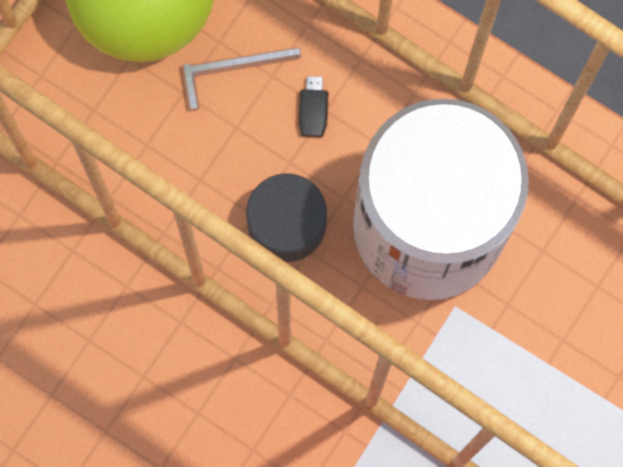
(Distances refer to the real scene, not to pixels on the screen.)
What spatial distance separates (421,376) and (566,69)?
0.933 m

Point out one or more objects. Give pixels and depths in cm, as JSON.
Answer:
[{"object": "plug", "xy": [313, 108], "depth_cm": 100.3}, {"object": "can", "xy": [438, 197], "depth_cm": 88.9}]

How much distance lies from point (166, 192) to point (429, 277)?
0.572ft

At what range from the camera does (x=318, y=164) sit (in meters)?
1.005

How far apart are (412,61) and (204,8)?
0.108 m

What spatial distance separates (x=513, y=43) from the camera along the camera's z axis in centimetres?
168.6

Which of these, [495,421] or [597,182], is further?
[597,182]

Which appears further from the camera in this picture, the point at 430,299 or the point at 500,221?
the point at 430,299

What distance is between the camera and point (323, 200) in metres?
0.973

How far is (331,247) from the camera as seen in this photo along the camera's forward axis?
0.997m

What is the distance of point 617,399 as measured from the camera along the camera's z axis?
98.4 cm

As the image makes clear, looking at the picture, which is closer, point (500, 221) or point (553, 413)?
point (500, 221)

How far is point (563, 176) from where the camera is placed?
1.005 meters

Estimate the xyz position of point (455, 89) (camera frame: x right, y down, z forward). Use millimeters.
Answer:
(71, -71, 1004)

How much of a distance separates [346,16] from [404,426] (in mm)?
206

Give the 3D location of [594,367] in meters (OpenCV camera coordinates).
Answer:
(0.137, 0.065, 0.987)

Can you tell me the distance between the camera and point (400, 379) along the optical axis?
3.232 ft

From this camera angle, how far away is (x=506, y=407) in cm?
98.2
